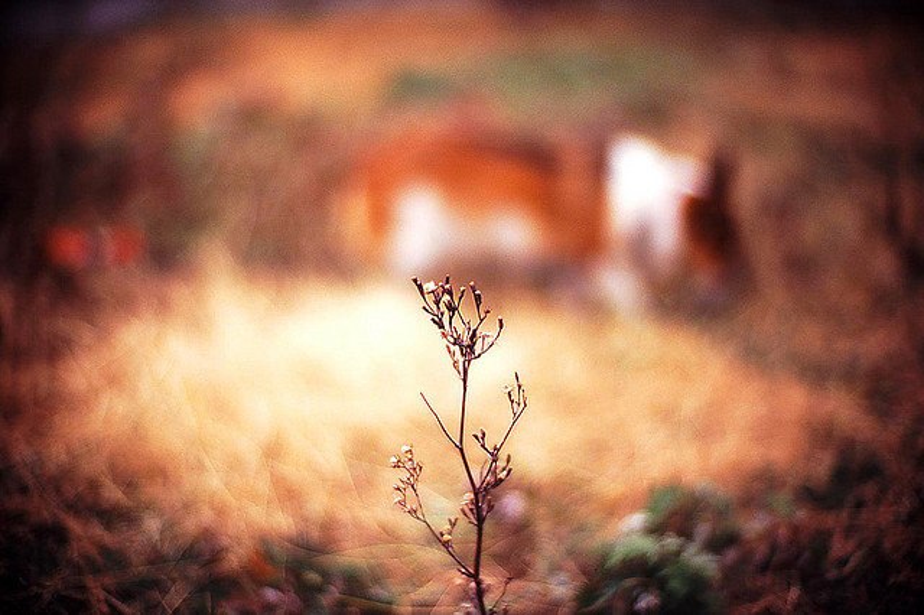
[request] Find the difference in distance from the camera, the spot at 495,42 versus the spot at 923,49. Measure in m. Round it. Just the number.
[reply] 0.6
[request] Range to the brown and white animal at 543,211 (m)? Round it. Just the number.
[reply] 3.1
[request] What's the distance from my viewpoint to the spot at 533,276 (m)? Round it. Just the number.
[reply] 3.2
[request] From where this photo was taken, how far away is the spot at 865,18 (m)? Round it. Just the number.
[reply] 3.0
